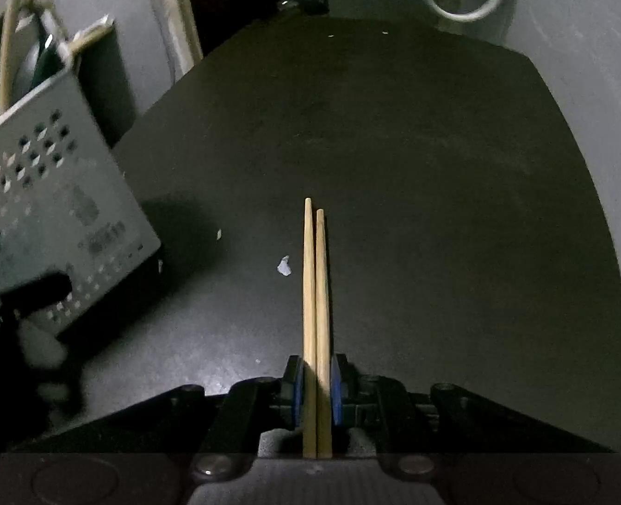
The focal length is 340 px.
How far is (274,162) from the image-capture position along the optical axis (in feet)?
0.87

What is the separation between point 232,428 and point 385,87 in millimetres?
354

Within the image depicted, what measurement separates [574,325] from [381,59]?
14.30 inches

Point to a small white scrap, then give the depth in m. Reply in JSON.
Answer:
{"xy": [284, 266], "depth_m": 0.209}

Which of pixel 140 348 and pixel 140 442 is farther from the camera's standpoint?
pixel 140 348

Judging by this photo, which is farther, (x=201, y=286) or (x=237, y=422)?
(x=201, y=286)

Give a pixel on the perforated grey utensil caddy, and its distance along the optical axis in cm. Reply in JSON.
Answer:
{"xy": [41, 211], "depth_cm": 13.8}

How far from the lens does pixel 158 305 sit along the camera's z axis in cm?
19.9

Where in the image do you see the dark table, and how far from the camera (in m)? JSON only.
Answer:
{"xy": [450, 169], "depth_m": 0.251}

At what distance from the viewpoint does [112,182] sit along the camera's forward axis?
164 mm

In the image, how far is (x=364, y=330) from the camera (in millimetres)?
182

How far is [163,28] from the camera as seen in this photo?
77.4 cm

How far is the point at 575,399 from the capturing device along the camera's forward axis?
14.4 cm

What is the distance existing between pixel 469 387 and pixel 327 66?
364 mm

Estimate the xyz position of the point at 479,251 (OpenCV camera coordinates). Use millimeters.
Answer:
(111, -2, 207)

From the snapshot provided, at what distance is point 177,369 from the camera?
0.573ft

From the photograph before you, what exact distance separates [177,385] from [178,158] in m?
0.20

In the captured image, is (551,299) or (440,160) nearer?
(551,299)

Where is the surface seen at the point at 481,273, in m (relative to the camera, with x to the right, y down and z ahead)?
(0.108, 0.012, 0.197)

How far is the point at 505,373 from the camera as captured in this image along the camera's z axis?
0.526ft
